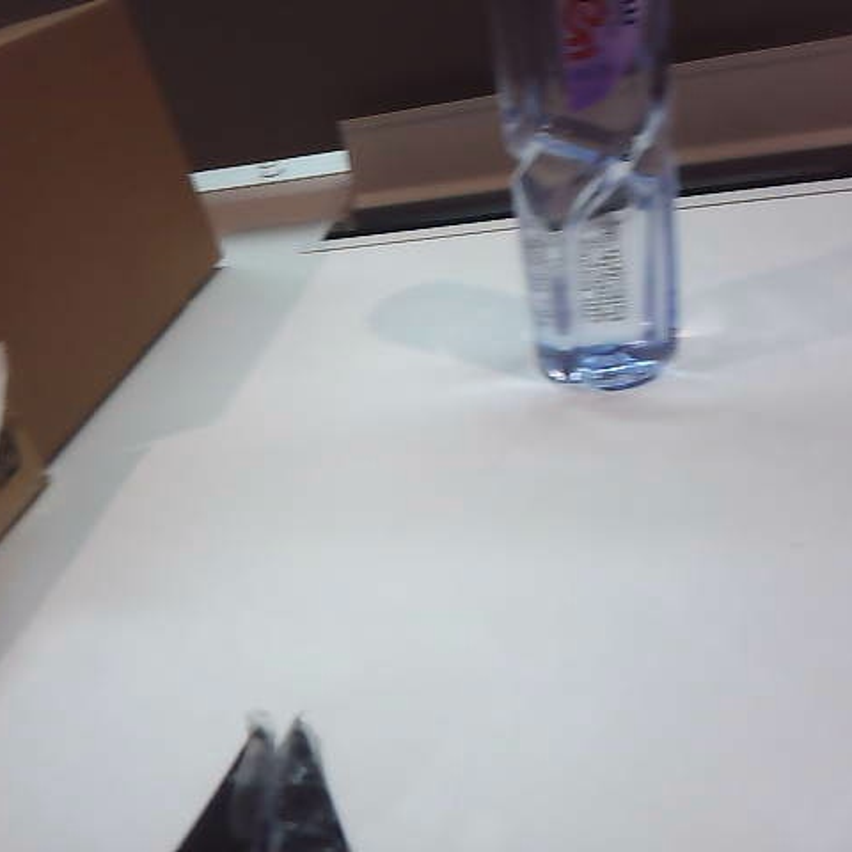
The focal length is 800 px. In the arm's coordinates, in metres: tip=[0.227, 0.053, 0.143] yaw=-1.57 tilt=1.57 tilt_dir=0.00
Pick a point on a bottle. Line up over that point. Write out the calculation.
Bottle: pixel (581, 63)
Going straight down, the gripper lands: below the image
Offset right in the image ≈ 0.086 m
Offset up in the image ≈ 0.239 m
Image right, in the arm's axes = (cos(yaw), sin(yaw)) = (cos(-1.57), sin(-1.57)) = (0.001, -1.000)
Image up, in the arm's axes = (-sin(yaw), cos(yaw)) = (1.000, 0.001)
Move = offset right × image right + offset up × image up = 0.086 × (0.001, -1.000) + 0.239 × (1.000, 0.001) = (0.239, -0.086) m
Goal = tip + move = (0.227, 0.053) + (0.239, -0.086) = (0.466, -0.033) m
Distance to move = √(0.239² + (-0.086)²) = 0.254 m
Lined up already (within 0.02 m)? 0.254 ≥ 0.02, so no
